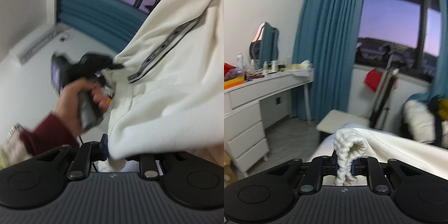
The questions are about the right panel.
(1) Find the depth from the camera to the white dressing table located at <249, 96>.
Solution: 0.85 m
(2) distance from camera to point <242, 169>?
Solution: 0.83 m
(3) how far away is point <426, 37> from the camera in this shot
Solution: 1.18 m
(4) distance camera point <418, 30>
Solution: 1.21 m
